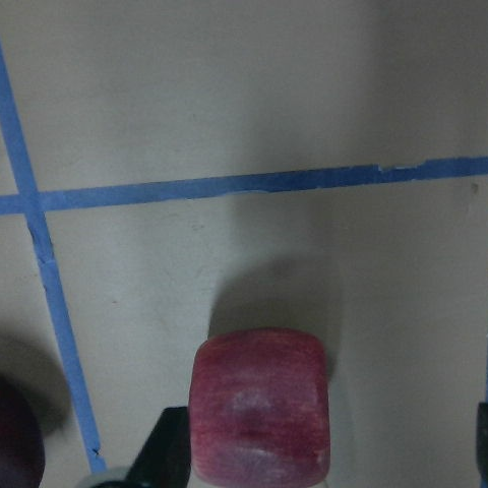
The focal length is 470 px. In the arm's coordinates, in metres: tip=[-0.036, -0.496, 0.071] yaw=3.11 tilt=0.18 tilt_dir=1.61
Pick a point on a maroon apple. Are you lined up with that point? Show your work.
Maroon apple: at (257, 395)
Where the gripper would land: (314, 299)
Error right in the picture: about -0.028 m
Error up in the picture: about -0.021 m
Picture right, in the arm's axes = (cos(yaw), sin(yaw)) = (cos(3.11), sin(3.11)) = (-1.000, 0.032)
Picture up, in the arm's axes = (-sin(yaw), cos(yaw)) = (-0.032, -1.000)
Move = error right * picture right + error up * picture up = -0.028 * (-1.000, 0.032) + (-0.021) * (-0.032, -1.000) = (0.029, 0.020) m
New position = tip + move = (-0.036, -0.496) + (0.029, 0.020) = (-0.007, -0.476) m
Distance to move = sqrt(0.029^2 + 0.020^2) = 0.035 m
Lined up (within 0.02 m)? 0.035 >= 0.02, so no
